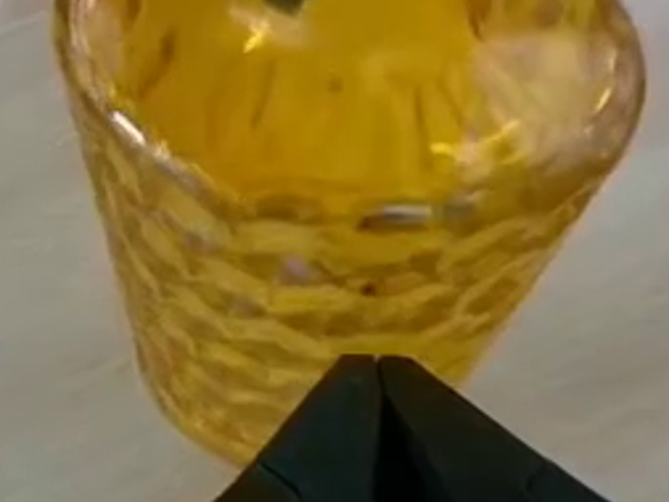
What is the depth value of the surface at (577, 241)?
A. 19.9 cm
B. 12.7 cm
A.
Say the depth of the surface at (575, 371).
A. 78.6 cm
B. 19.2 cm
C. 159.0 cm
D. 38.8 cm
B.
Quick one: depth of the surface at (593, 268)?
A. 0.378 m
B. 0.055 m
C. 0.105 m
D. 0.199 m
D.
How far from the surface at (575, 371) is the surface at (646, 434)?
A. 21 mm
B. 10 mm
A.
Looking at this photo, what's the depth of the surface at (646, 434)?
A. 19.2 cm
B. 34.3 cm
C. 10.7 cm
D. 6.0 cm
A.
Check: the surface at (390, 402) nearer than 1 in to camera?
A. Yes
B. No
B.
